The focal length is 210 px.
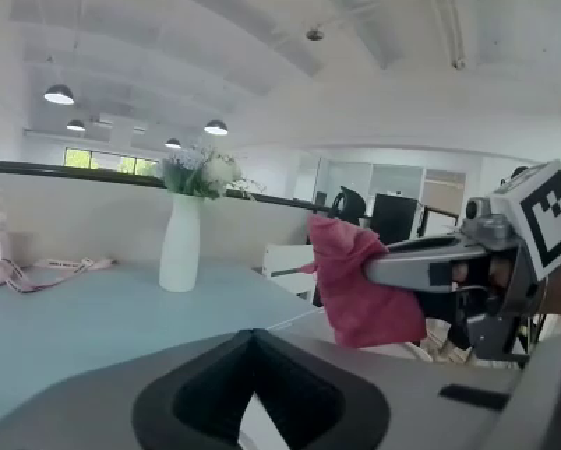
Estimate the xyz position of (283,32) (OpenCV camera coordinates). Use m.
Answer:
(0.146, -2.728, 2.394)

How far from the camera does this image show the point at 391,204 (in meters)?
1.743

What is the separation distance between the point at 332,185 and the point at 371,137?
6.508 feet

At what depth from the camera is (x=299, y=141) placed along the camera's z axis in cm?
364.3

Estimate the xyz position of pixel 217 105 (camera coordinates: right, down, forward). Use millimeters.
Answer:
(-1390, -2763, 4283)

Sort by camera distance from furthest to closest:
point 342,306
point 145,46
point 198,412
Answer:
point 145,46 → point 342,306 → point 198,412

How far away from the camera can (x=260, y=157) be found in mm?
4561

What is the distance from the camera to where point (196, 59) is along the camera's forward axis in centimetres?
288.3

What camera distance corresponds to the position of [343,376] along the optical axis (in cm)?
6.5

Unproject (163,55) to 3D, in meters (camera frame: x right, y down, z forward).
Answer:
(-1.887, -2.943, 2.653)

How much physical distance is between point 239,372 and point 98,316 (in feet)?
1.220

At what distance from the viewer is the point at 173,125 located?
4.748 m

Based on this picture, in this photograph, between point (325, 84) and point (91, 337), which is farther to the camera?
point (325, 84)

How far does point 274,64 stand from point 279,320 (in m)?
3.990

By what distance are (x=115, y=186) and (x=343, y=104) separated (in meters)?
3.569

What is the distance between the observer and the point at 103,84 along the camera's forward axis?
2.875 metres

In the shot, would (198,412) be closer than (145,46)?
Yes

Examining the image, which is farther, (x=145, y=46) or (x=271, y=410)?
(x=145, y=46)

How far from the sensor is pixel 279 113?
12.624 ft

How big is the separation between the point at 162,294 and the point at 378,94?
3.645m

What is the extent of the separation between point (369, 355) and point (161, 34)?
4128 mm

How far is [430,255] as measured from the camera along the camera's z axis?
155mm

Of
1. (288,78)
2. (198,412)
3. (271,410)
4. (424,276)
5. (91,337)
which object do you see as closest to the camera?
(198,412)
